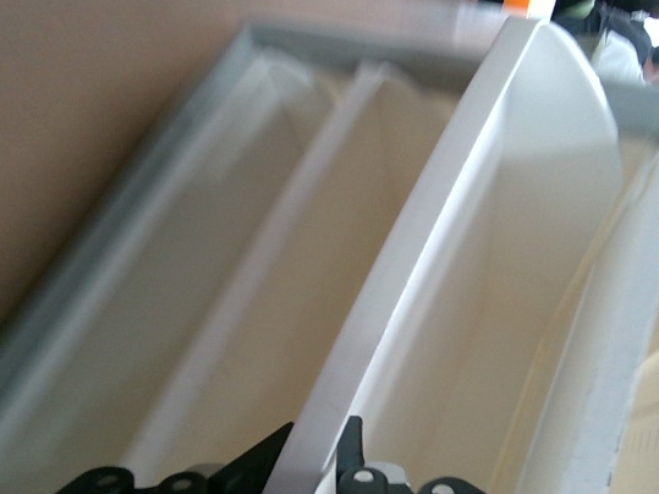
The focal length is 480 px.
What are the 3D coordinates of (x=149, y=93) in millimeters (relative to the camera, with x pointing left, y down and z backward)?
(83, -71, -223)

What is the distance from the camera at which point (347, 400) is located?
0.418 ft

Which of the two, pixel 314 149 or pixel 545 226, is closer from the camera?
pixel 314 149

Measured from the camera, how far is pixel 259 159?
0.269 metres

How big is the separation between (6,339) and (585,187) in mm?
269

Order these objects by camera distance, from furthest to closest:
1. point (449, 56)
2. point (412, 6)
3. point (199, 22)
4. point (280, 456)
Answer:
point (412, 6), point (199, 22), point (449, 56), point (280, 456)

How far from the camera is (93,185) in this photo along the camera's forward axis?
21.3cm

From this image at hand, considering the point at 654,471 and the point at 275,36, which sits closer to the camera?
the point at 275,36

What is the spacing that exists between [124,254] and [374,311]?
12.6 cm

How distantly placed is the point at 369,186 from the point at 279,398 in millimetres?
115

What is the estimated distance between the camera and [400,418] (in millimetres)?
267

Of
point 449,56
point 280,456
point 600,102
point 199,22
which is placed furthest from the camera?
point 199,22

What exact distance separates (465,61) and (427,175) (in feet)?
0.274

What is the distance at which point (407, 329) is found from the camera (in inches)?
6.73

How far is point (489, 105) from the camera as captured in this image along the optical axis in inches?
6.55

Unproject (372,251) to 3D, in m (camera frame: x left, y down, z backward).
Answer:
(-0.026, 0.003, -0.282)

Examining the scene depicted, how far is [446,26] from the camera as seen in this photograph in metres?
0.541

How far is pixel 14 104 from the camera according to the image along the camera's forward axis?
0.175 metres

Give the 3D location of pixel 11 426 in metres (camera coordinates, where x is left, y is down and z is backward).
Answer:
(0.128, 0.072, -0.192)

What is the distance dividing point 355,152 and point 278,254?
6.5cm

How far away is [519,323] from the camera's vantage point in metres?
0.427

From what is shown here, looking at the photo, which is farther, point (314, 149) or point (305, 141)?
point (305, 141)

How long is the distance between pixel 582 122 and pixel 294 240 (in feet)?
0.432
